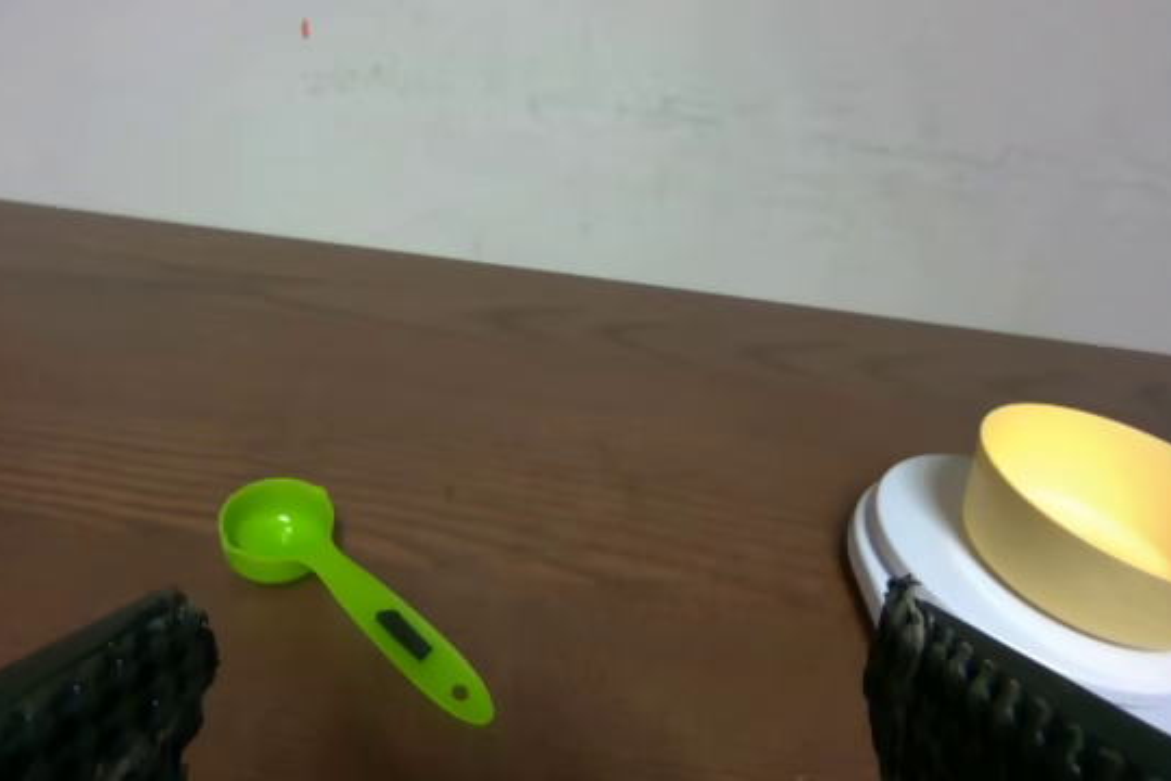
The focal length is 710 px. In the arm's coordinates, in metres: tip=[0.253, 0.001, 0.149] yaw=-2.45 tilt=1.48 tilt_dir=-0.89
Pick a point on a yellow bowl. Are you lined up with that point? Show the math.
Yellow bowl: at (1098, 510)
Going straight down, the gripper lands: below the picture
Offset right in the picture: about 0.281 m
Offset up in the picture: about 0.191 m
Picture right, in the arm's axes = (cos(yaw), sin(yaw)) = (cos(-2.45), sin(-2.45)) = (-0.770, -0.638)
Picture up, in the arm's axes = (-sin(yaw), cos(yaw)) = (0.638, -0.770)
Move = offset right * picture right + offset up * picture up = 0.281 * (-0.770, -0.638) + 0.191 * (0.638, -0.770) = (-0.095, -0.326) m
Target = tip + move = (0.253, 0.001) + (-0.095, -0.326) = (0.158, -0.325) m
Length of the move = sqrt((-0.095)^2 + (-0.326)^2) = 0.340 m
Lined up (within 0.02 m)? 0.340 >= 0.02, so no
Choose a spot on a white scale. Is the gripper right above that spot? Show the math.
White scale: at (905, 539)
Going straight down, the gripper lands: below the picture
Offset right in the picture: about 0.179 m
Offset up in the picture: about 0.170 m
Picture right, in the arm's axes = (cos(yaw), sin(yaw)) = (cos(-2.45), sin(-2.45)) = (-0.770, -0.638)
Picture up, in the arm's axes = (-sin(yaw), cos(yaw)) = (0.638, -0.770)
Move = offset right * picture right + offset up * picture up = 0.179 * (-0.770, -0.638) + 0.170 * (0.638, -0.770) = (-0.029, -0.245) m
Target = tip + move = (0.253, 0.001) + (-0.029, -0.245) = (0.224, -0.244) m
Length of the move = sqrt((-0.029)^2 + (-0.245)^2) = 0.247 m
Lined up (within 0.02 m)? 0.247 >= 0.02, so no
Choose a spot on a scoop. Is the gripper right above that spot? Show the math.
Scoop: at (278, 510)
Going straight down, the gripper lands: below the picture
Offset right in the picture: about -0.102 m
Offset up in the picture: about 0.174 m
Picture right, in the arm's axes = (cos(yaw), sin(yaw)) = (cos(-2.45), sin(-2.45)) = (-0.770, -0.638)
Picture up, in the arm's axes = (-sin(yaw), cos(yaw)) = (0.638, -0.770)
Move = offset right * picture right + offset up * picture up = -0.102 * (-0.770, -0.638) + 0.174 * (0.638, -0.770) = (0.190, -0.069) m
Target = tip + move = (0.253, 0.001) + (0.190, -0.069) = (0.443, -0.068) m
Length of the move = sqrt(0.190^2 + (-0.069)^2) = 0.202 m
Lined up (within 0.02 m)? 0.202 >= 0.02, so no
